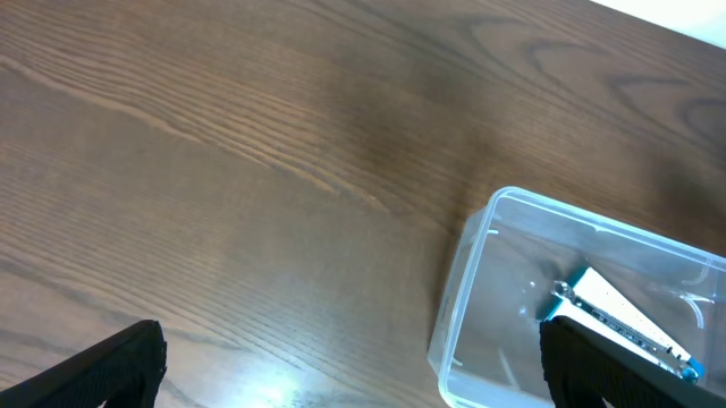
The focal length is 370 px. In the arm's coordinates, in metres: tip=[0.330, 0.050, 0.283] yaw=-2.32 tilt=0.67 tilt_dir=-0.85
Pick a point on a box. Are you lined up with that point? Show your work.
Box: at (533, 237)
Where the gripper would land if lowered vertically: (342, 294)
Offset right in the picture ≈ 0.209 m
Offset up in the picture ≈ 0.062 m
Picture right, in the arm's axes = (cos(yaw), sin(yaw)) = (cos(-2.32), sin(-2.32)) = (-0.681, -0.732)
Picture up, in the arm's axes = (-sin(yaw), cos(yaw)) = (0.732, -0.681)
Move = offset right × picture right + offset up × picture up = 0.209 × (-0.681, -0.732) + 0.062 × (0.732, -0.681) = (-0.097, -0.195) m
Goal = tip + move = (0.330, 0.050) + (-0.097, -0.195) = (0.233, -0.145) m
Distance to move = √((-0.097)² + (-0.195)²) = 0.218 m
Lined up (within 0.02 m)? 0.218 ≥ 0.02, so no
